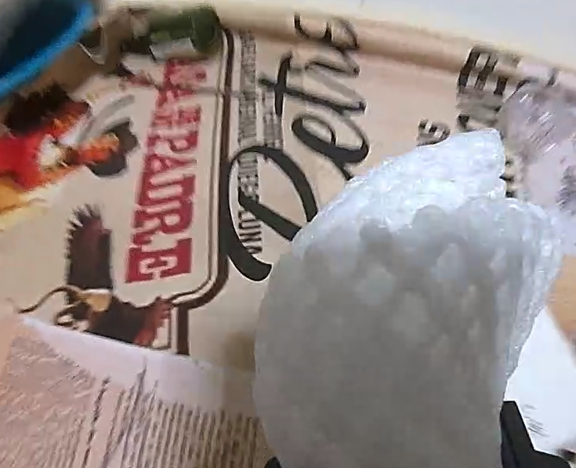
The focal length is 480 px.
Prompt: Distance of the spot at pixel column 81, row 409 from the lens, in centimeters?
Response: Around 20.5 cm

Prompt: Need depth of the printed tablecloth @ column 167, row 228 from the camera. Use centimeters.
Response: Around 27.2 cm

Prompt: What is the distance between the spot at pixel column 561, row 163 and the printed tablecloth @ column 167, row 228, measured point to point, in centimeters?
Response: Around 27.5 cm

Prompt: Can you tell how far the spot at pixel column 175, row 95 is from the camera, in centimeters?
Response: Around 35.4 cm

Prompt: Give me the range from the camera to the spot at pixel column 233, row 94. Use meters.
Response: Around 0.352 m

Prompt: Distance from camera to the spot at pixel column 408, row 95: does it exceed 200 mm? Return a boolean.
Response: True

